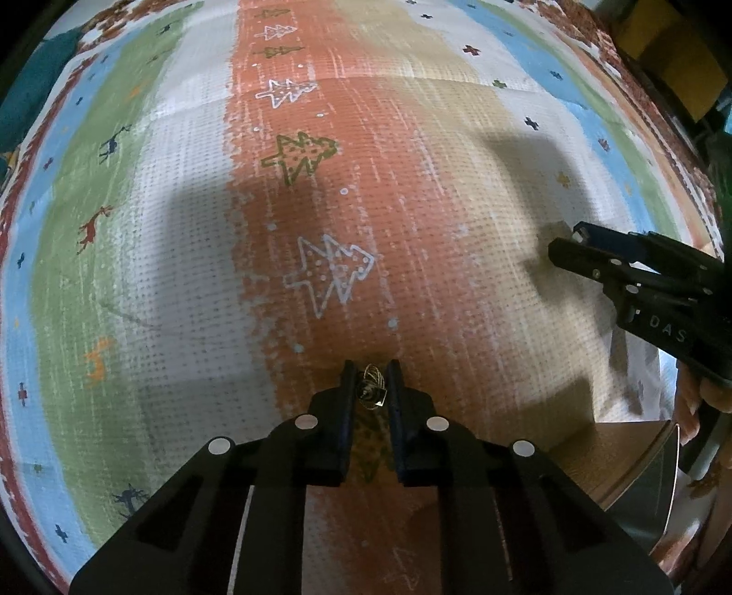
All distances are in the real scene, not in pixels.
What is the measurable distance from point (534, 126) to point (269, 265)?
9.26 inches

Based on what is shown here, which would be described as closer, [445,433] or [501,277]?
[445,433]

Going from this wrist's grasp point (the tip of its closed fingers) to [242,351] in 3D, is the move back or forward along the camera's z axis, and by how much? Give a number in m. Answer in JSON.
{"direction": "back", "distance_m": 0.020}

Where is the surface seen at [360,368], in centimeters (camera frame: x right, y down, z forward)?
(-0.4, 2.8, 11.8)

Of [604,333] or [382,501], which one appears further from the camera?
[604,333]

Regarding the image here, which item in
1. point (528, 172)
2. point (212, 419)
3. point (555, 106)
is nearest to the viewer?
point (212, 419)

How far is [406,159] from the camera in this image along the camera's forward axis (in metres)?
0.145

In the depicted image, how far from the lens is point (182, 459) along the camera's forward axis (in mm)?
93

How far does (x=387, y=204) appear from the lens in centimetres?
13.6

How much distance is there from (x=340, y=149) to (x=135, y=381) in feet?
0.534

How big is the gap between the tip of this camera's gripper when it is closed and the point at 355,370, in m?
0.021

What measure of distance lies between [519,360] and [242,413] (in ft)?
0.449

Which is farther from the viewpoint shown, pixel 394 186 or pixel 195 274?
pixel 394 186

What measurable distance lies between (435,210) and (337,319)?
76mm

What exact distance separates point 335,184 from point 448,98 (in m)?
0.125

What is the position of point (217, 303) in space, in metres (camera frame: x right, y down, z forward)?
(-0.069, 0.000, 0.113)

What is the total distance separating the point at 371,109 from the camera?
15.0 cm

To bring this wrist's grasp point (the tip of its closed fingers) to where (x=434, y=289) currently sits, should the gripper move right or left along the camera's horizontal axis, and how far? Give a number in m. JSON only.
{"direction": "right", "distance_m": 0.030}

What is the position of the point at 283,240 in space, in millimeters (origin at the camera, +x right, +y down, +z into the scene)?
(-41, -29, 125)

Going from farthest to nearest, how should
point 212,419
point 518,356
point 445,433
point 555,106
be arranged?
point 555,106, point 518,356, point 212,419, point 445,433

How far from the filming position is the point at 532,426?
12.5 cm

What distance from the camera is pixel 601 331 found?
142 mm

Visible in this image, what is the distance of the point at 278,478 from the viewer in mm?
52

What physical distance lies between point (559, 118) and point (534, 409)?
268 mm

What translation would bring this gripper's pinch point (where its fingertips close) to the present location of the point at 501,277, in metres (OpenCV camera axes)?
(0.070, -0.048, 0.008)

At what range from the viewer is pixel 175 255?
0.374 feet

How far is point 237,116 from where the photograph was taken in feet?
0.446
